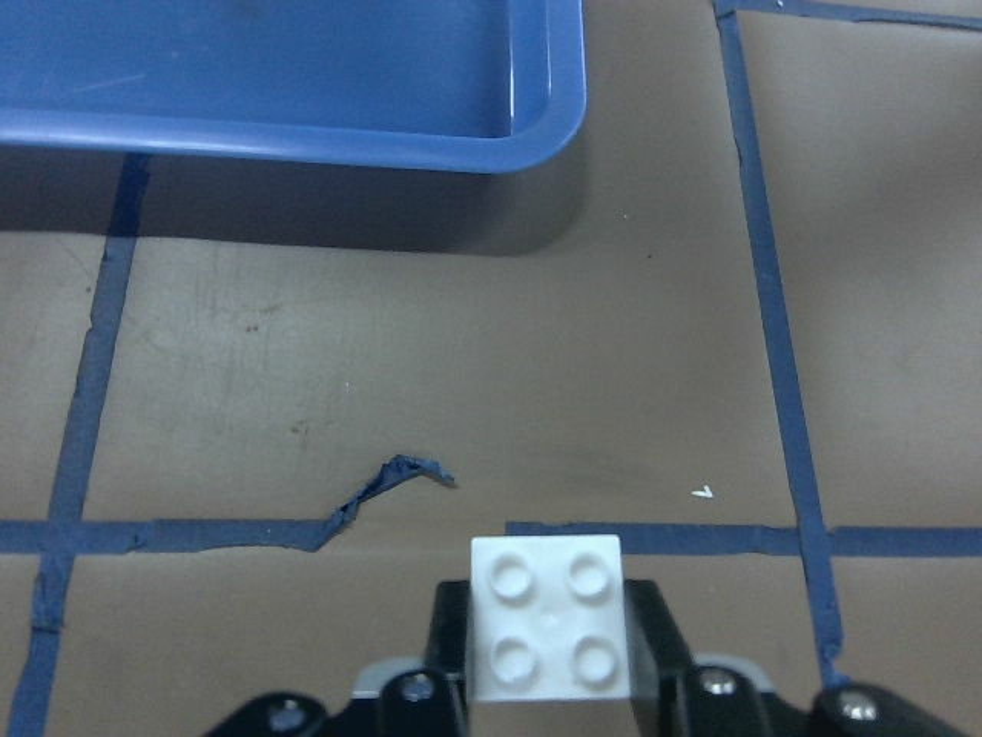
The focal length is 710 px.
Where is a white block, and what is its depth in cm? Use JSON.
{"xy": [547, 594], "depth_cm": 15.1}
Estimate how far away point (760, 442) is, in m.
0.249
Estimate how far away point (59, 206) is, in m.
0.255
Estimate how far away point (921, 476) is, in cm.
25.0
